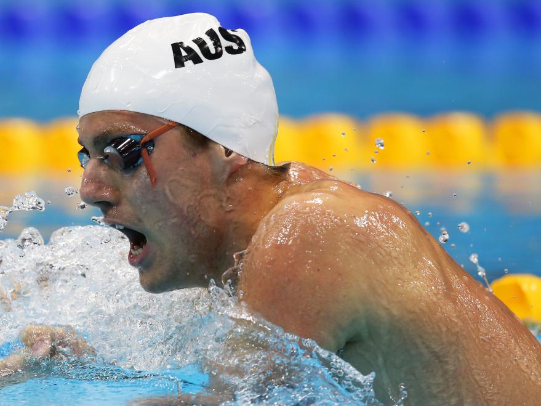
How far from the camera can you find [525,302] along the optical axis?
763 cm

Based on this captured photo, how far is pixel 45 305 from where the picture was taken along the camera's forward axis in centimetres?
550

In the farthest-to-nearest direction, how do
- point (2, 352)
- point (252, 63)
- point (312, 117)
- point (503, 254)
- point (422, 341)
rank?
point (312, 117) > point (503, 254) > point (2, 352) > point (252, 63) > point (422, 341)

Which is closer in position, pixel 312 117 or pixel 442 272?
pixel 442 272

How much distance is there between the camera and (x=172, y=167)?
13.3 ft

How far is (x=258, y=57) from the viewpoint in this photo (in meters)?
24.1

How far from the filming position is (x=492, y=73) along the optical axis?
22799 mm

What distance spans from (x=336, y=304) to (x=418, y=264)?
0.90ft

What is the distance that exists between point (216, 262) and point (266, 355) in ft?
1.66

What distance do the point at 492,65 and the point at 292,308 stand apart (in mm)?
20350

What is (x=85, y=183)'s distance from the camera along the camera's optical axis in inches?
163

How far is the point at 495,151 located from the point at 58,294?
393 inches

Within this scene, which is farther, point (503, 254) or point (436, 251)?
point (503, 254)

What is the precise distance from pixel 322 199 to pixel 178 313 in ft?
3.98

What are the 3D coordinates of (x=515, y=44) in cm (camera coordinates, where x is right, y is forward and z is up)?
(336, 2629, 218)

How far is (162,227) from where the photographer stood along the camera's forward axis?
13.4 feet

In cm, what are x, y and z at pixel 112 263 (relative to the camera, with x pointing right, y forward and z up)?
(-46, 555, -18)

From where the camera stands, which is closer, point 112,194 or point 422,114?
point 112,194

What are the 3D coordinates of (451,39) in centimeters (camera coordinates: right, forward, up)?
(255, 2694, 230)

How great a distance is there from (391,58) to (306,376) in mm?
21531

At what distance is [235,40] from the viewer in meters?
4.49

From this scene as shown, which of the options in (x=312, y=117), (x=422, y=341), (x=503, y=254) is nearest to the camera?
(x=422, y=341)

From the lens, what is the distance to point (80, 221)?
35.9 ft
